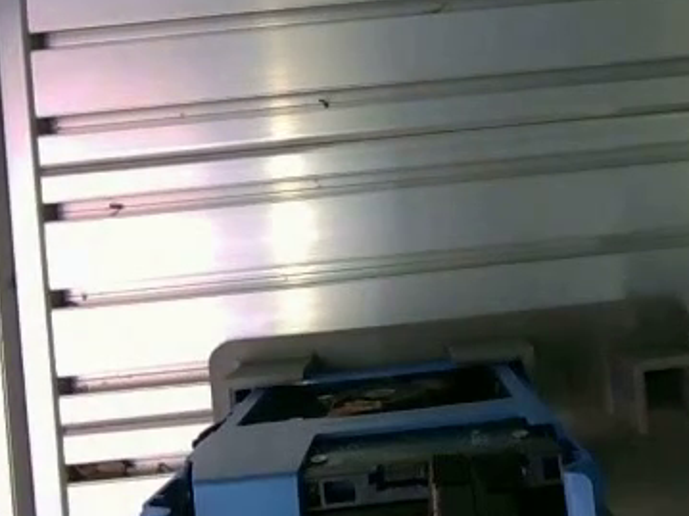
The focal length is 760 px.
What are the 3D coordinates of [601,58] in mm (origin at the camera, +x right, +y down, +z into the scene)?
(120, -93, 340)

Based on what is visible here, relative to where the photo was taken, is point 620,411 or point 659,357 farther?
point 620,411

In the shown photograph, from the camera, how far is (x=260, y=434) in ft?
0.794

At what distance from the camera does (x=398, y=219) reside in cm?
35.1

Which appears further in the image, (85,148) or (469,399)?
(85,148)

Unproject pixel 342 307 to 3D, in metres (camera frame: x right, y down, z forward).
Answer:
(0.000, 0.022, 0.354)

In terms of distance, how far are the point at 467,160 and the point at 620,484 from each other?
16.4cm

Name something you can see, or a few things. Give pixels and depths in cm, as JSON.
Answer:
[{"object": "disk", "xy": [371, 444], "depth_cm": 22.3}, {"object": "table", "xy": [484, 16], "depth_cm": 34.3}]

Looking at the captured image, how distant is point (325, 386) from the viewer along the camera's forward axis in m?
0.311

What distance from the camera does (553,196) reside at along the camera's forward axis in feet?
1.129

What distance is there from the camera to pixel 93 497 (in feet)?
1.203

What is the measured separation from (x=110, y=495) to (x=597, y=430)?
8.81 inches

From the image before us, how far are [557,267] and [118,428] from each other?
0.214 meters

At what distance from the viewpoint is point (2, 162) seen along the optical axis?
36.8 centimetres

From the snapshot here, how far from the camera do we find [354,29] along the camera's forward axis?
34.9 centimetres

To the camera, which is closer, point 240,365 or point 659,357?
point 659,357

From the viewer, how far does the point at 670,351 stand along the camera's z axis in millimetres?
311

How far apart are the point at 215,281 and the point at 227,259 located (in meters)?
0.011
